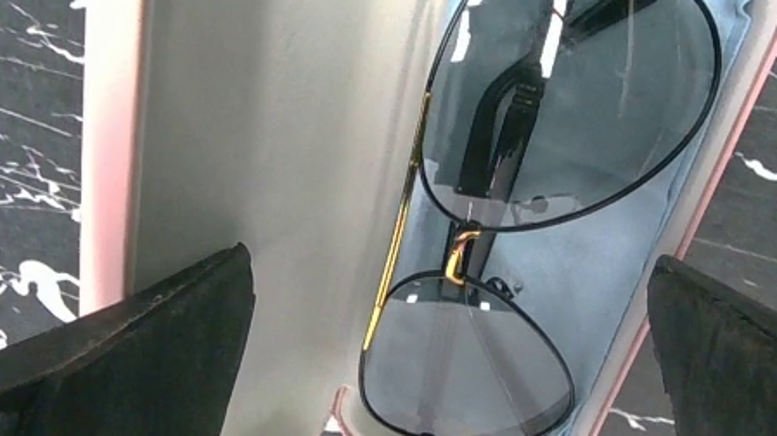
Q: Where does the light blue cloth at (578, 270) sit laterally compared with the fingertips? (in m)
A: 0.035 metres to the right
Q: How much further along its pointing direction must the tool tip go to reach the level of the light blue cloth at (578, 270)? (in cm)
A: 1.5 centimetres
